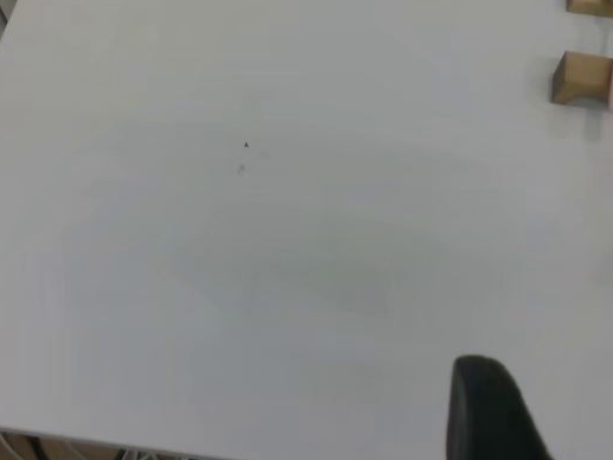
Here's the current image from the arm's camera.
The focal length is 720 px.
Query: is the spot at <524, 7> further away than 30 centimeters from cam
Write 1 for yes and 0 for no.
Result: 1
